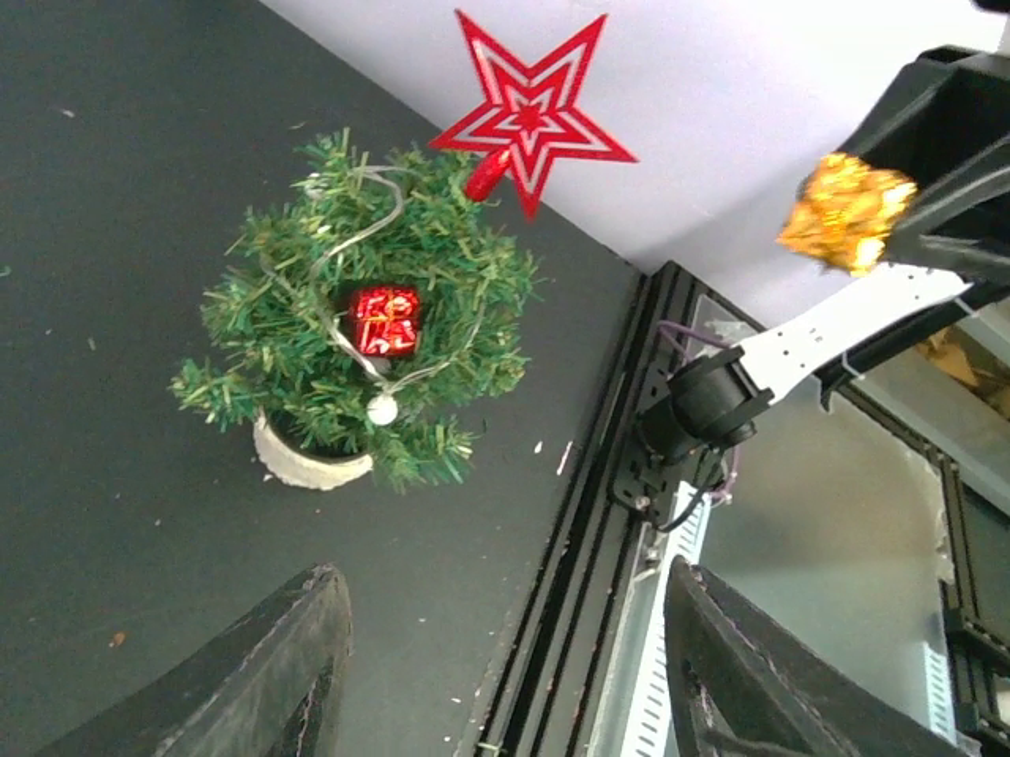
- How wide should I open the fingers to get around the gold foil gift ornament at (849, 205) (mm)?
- 30mm
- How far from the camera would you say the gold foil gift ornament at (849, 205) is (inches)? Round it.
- 8in
